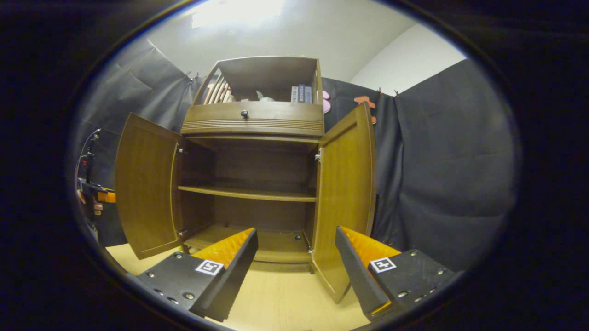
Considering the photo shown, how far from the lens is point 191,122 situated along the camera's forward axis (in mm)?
449

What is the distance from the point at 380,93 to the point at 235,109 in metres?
1.258

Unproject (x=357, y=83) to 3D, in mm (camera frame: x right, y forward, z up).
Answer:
(1029, 1901, 1610)

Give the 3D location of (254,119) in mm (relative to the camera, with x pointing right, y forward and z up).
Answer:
(-148, 486, 200)

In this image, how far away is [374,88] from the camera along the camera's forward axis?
143.2 centimetres

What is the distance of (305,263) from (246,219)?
0.421 m

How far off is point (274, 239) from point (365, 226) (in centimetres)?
59.0

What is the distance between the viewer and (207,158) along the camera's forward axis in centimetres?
66.4

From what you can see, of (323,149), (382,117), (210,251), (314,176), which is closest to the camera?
(210,251)

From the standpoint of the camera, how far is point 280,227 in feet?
2.571

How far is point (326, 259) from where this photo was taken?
34.0 cm

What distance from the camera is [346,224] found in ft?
0.867

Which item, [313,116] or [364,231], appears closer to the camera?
[364,231]

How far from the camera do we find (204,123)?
1.506 feet

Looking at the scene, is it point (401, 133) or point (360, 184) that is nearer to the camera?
point (360, 184)

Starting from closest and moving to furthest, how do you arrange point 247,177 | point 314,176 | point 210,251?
point 210,251 < point 314,176 < point 247,177

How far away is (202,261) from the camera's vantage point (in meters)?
0.065

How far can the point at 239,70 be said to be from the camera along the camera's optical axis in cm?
67.2

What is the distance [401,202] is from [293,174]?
0.830 metres

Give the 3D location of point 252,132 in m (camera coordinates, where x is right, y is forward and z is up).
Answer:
(-0.149, 0.479, 0.145)

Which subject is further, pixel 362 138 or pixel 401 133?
pixel 401 133

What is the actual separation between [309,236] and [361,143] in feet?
1.645

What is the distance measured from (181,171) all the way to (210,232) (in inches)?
14.53
